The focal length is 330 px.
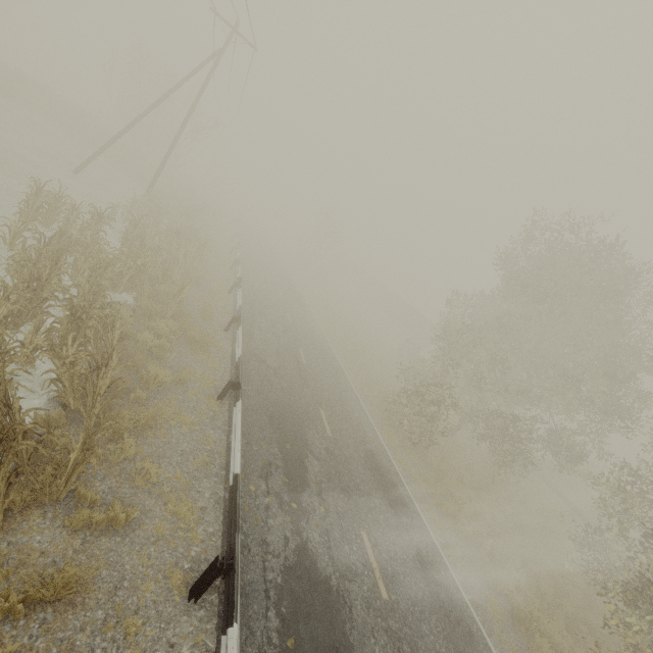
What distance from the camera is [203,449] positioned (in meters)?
7.82

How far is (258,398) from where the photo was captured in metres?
10.9

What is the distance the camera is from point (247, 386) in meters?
11.1

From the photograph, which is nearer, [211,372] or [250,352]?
[211,372]

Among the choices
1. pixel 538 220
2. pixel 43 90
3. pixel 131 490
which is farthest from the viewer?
pixel 43 90

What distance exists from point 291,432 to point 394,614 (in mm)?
5084

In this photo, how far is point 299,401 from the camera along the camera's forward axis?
40.7ft

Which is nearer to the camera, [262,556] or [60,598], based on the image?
[60,598]

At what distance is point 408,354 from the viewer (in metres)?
34.2

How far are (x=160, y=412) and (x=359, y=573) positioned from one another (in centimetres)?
587

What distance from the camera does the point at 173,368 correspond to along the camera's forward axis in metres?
9.69

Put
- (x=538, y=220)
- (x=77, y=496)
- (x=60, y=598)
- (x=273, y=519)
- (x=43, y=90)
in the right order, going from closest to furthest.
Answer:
1. (x=60, y=598)
2. (x=77, y=496)
3. (x=273, y=519)
4. (x=538, y=220)
5. (x=43, y=90)

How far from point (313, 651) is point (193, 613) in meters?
2.11

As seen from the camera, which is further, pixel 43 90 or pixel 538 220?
pixel 43 90

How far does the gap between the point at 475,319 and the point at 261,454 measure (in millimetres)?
21341

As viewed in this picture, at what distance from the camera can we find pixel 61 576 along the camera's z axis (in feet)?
13.2

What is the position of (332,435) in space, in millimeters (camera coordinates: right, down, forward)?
(203, 3924, 11789)

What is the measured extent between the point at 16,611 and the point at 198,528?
2655 millimetres

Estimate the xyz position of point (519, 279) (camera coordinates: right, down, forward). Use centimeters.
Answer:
(1056, -259, 1783)

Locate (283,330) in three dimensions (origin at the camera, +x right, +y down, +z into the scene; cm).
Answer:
(-243, 20, 1833)

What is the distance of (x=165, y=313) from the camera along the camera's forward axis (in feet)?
37.2
